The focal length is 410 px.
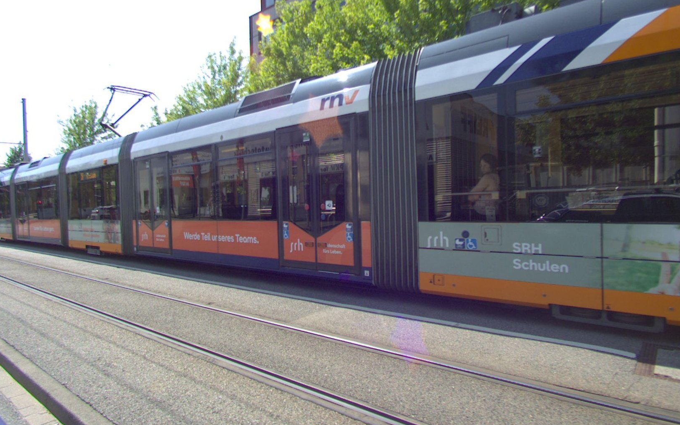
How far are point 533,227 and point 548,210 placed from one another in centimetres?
22

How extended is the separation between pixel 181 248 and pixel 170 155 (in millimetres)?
1996

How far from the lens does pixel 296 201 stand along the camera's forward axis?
6.44m

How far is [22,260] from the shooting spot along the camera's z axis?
38.2ft

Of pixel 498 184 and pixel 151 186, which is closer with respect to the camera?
pixel 498 184

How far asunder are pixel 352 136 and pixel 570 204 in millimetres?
2750

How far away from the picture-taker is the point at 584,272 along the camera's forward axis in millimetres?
4133

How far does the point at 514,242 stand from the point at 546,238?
32 centimetres

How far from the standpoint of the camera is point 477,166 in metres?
4.61

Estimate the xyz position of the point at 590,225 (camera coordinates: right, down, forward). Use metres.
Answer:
(2.37, 0.12, 4.08)

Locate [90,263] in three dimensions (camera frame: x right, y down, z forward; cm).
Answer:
(-659, 131, 1057)

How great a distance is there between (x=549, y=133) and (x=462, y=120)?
0.90 meters

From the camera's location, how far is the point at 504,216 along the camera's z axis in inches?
180

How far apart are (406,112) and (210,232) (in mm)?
4504

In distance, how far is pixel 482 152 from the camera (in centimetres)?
476

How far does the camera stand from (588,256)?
13.6 ft

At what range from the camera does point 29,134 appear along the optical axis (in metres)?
30.6

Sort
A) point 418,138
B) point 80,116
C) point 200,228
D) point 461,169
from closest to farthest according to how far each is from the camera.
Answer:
point 461,169
point 418,138
point 200,228
point 80,116

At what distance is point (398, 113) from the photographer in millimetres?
5379

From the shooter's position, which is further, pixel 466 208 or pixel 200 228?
pixel 200 228

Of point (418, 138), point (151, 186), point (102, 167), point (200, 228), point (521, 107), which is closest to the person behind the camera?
point (418, 138)

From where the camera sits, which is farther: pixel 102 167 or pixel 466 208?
pixel 102 167

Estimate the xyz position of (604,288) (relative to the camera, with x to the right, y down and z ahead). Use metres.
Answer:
(2.46, 0.68, 4.03)
